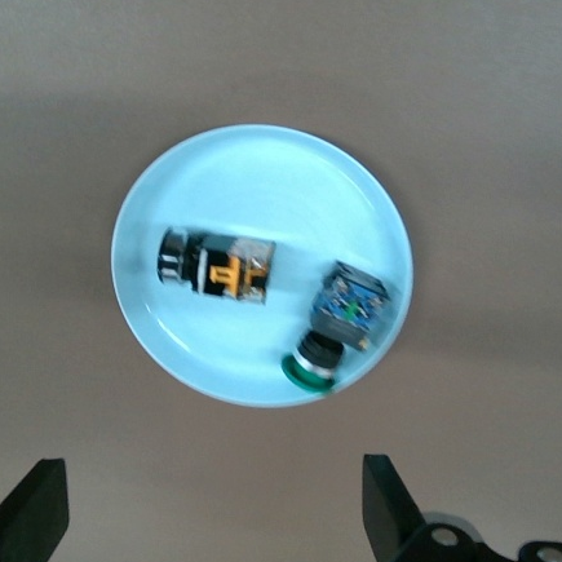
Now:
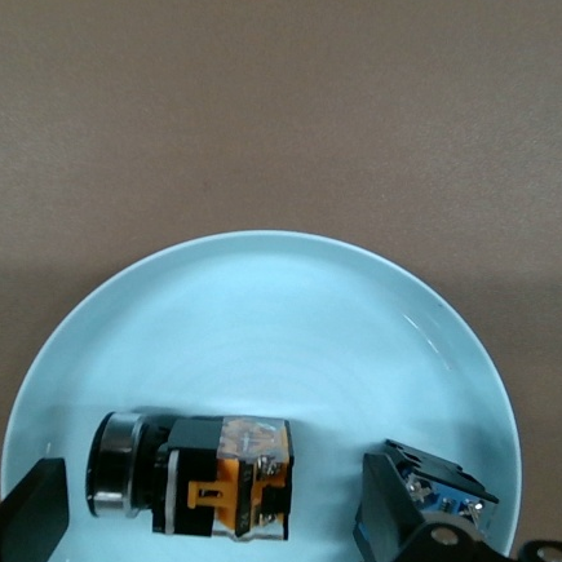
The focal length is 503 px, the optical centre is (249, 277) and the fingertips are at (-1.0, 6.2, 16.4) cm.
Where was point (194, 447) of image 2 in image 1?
[215, 248]
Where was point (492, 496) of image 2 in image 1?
[388, 297]
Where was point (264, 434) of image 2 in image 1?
[258, 248]
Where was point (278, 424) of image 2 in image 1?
[268, 243]
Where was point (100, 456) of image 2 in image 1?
[165, 251]
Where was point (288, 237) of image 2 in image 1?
[282, 131]
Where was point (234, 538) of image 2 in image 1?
[235, 299]
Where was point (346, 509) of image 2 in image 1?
[307, 297]
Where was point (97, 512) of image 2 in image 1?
[163, 280]
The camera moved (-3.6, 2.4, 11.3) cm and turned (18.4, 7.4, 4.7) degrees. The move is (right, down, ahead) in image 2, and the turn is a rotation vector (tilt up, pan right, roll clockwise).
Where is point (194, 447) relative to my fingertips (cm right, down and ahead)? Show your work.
In image 1: (215, 248)
Lens distortion: small
With the camera's turn undone = (215, 248) rotated by (-18.4, -7.4, -4.7) degrees = (150, 420)
Shift in x = 150 - 194 = -44 px
Pixels from centre = 150 - 249 = -99 px
Depth = (focal length · move right - pixels from centre · move ahead) / shift = (503 · (-3.6) - (-99) · 11.3) / (-44) = (-1810.8 - (-1118.7)) / (-44) = -692.1 / (-44) = 15.7 cm
Right of the camera = (x - centre x) · depth / focal length = (194 - 249) · 15.7 / 503 = -1.7 cm
Down from the camera = (y - centre y) · depth / focal length = (447 - 277) · 15.7 / 503 = 5.3 cm
Offset = (right, down, depth) - fingertips = (-1.7, 5.3, 15.7) - (-1.0, 6.2, 16.4) = (-0.7, -0.9, -0.7) cm
Between the fingers? yes
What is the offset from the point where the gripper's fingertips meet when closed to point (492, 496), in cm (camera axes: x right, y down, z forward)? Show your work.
In image 1: (388, 297)
Lens distortion: small
With the camera's turn undone = (388, 297) rotated by (-18.4, -7.4, -4.7) degrees = (334, 454)
Shift in x = 334 - 492 = -158 px
Pixels from centre = 334 - 249 = 85 px
Depth = (focal length · move right - pixels from centre · move ahead) / shift = (503 · (-3.6) - 85 · 11.3) / (-158) = (-1810.8 - 960.5) / (-158) = -2771.3 / (-158) = 17.5 cm
Right of the camera ≈ 8.6 cm
Down from the camera ≈ 7.7 cm
Offset = (right, down, depth) - fingertips = (8.6, 7.7, 17.5) - (-1.0, 6.2, 16.4) = (9.6, 1.5, 1.1) cm
Between the fingers? no
